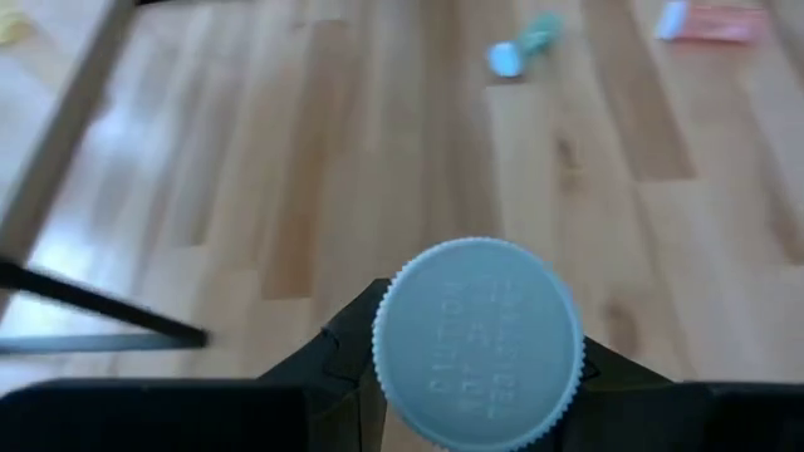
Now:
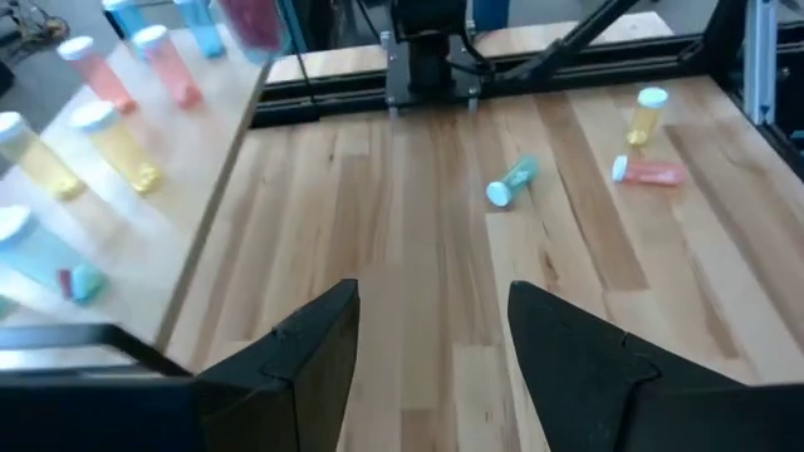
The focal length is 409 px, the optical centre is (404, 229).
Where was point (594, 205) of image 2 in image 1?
[631, 72]
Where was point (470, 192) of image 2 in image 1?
[469, 61]
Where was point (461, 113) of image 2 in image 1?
out of view
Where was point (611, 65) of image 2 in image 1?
out of view
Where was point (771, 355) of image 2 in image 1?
out of view
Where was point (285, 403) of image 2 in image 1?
on the gripper
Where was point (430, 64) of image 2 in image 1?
out of view
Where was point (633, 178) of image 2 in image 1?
[689, 35]
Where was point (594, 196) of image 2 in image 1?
[632, 60]
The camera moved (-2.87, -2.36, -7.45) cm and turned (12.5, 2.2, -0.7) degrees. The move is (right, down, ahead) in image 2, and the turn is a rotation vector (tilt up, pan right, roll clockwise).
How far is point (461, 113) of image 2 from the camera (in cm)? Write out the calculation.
In image 1: out of view, so can't triangulate
Depth by eye ≈ 52.7 cm
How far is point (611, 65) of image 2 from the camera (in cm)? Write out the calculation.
In image 1: out of view, so can't triangulate
Depth by eye ≈ 52.1 cm
